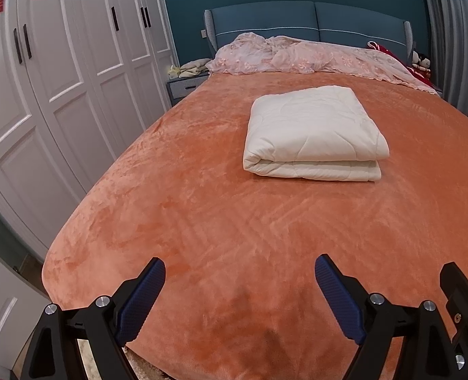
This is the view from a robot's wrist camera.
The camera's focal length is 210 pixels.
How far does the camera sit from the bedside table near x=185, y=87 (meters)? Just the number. 1.745
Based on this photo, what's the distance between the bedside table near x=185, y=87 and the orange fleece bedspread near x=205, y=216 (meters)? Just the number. 1.780
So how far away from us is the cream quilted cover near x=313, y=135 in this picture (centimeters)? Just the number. 31.5
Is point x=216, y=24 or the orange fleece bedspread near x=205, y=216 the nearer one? orange fleece bedspread near x=205, y=216
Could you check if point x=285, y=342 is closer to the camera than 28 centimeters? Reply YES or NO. YES
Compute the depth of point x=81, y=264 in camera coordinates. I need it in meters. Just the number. 0.271
